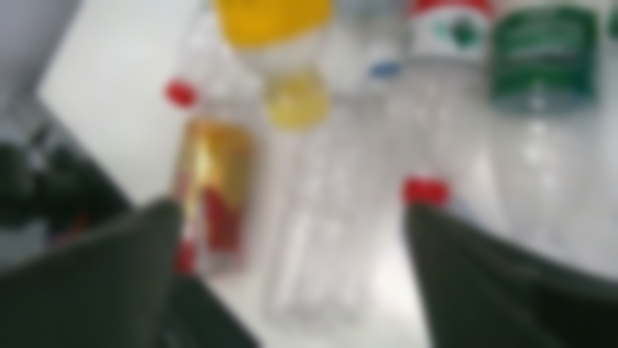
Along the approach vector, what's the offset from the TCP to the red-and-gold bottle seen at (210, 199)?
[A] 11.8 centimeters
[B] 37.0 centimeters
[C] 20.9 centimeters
A
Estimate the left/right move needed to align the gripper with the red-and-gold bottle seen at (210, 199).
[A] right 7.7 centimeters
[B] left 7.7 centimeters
B
